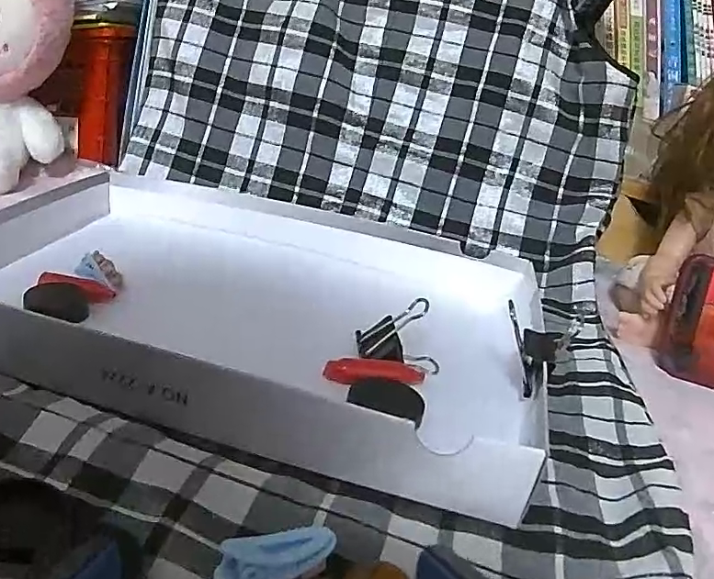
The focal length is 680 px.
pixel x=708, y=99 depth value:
436 millimetres
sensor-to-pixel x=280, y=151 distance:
539 millimetres
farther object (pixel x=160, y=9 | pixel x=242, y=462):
pixel x=160, y=9
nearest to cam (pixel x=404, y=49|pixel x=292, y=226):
pixel x=292, y=226
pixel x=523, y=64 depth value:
509 millimetres
